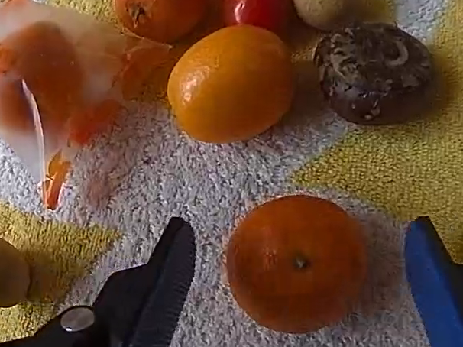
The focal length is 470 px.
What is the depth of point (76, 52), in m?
0.164
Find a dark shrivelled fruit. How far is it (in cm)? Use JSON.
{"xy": [373, 70], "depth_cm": 15.1}
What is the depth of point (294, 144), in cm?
16.9
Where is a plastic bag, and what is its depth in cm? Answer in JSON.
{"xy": [33, 76], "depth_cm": 14.9}
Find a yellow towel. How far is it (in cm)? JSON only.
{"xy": [454, 160], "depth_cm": 15.8}
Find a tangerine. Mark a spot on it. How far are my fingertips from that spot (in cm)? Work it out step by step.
Where the fingertips would meet: at (299, 240), depth ≈ 12.9 cm
Tangerine: at (296, 273), depth ≈ 11.6 cm
Ahead = object depth - fingertip depth = 11.6 - 12.9 = -1.3 cm
Right of the fingertips ≈ -0.1 cm
Down from the fingertips ≈ 0.5 cm
Distance = sqrt(ahead^2 + right^2 + down^2) = sqrt((-1.3)^2 + (-0.1)^2 + 0.5^2) = 1.4 cm
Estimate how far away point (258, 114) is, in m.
0.154
